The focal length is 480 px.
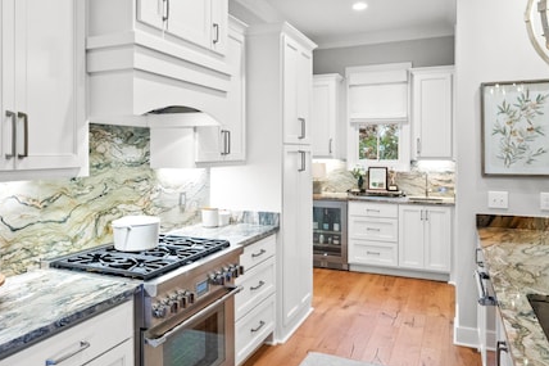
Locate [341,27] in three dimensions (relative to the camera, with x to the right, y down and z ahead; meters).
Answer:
(0.78, -1.83, 5.69)

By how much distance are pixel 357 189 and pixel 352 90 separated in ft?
4.09

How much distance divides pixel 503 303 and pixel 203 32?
5.96ft

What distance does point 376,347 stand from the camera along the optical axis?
365 centimetres

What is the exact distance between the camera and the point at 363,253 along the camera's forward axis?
570 centimetres

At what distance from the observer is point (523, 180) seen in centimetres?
336

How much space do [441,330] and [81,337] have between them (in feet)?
10.4

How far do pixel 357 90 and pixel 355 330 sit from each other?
10.4 ft

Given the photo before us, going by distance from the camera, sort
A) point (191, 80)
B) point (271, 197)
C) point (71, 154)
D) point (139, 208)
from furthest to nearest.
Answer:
1. point (271, 197)
2. point (139, 208)
3. point (191, 80)
4. point (71, 154)

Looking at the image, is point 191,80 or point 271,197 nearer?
point 191,80

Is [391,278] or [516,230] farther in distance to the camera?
[391,278]

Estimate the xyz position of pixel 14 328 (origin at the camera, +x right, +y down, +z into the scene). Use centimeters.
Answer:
(-81, 45, 143)

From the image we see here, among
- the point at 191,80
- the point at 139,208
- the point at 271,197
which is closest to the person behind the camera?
the point at 191,80

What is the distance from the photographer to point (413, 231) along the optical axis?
215 inches

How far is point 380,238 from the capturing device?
220 inches

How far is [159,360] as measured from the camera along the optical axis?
2072 millimetres

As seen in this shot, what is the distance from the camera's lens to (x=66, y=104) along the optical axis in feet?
6.12

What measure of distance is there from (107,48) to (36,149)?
52cm

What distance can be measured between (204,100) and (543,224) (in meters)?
2.38

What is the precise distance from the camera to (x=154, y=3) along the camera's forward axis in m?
2.07

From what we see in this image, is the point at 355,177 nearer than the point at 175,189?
No

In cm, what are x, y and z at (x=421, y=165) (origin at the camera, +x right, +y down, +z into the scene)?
(176, -22, 598)

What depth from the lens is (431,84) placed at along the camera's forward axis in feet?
18.3
